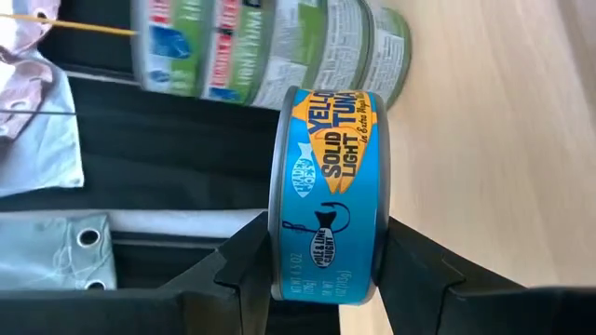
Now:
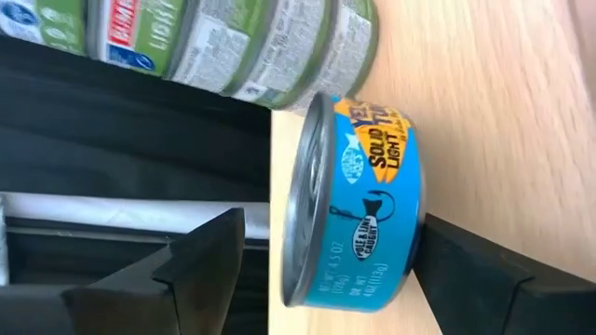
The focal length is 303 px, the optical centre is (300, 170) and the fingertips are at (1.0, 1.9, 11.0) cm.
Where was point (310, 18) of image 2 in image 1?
[352, 44]
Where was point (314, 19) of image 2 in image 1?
[355, 44]
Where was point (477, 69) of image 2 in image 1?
[492, 66]
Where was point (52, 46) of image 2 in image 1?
[173, 93]
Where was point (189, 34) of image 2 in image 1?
[264, 72]
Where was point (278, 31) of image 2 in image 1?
[328, 59]
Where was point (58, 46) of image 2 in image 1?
[176, 93]
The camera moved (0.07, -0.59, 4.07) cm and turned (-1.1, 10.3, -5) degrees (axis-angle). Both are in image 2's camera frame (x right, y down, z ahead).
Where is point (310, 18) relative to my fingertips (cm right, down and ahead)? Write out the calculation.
Match in image 1: (352, 44)
Lens distortion: small
Corrected for the turn = (352, 44) rotated by (1.1, -10.3, 5) degrees = (308, 42)
Shift in y = 42 - 18 = 24 px
Pixels from centre = 42 - 170 = -128 px
Depth = (focal length × move down - pixels from centre × move ahead) / shift = (303 × (-0.59) - (-128) × 4.07) / 24 = (-178.77 - (-520.96)) / 24 = 342.19 / 24 = 14.3 cm
Right of the camera = (x - centre x) × depth / focal length = (310 - 300) × 14.3 / 303 = 0.5 cm
Down from the camera = (y - centre y) × depth / focal length = (18 - 170) × 14.3 / 303 = -7.2 cm
From the fingertips = (right, down, depth) - fingertips = (0.5, -7.2, 14.3) - (1.0, 1.9, 11.0) = (-0.5, -9.1, 3.3) cm
Between the fingers? no
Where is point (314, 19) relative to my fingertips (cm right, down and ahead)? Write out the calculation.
Match in image 1: (355, 44)
Lens distortion: small
Corrected for the turn = (355, 44) rotated by (1.1, -10.3, 5) degrees = (311, 43)
Shift in y = 43 - 19 = 24 px
Pixels from centre = 43 - 170 = -127 px
Depth = (focal length × move down - pixels from centre × move ahead) / shift = (303 × (-0.59) - (-127) × 4.07) / 24 = (-178.77 - (-516.89)) / 24 = 338.12 / 24 = 14.1 cm
Right of the camera = (x - centre x) × depth / focal length = (314 - 300) × 14.1 / 303 = 0.7 cm
Down from the camera = (y - centre y) × depth / focal length = (19 - 170) × 14.1 / 303 = -7.0 cm
From the fingertips = (right, down, depth) - fingertips = (0.7, -7.0, 14.1) - (1.0, 1.9, 11.0) = (-0.3, -8.9, 3.1) cm
Between the fingers? no
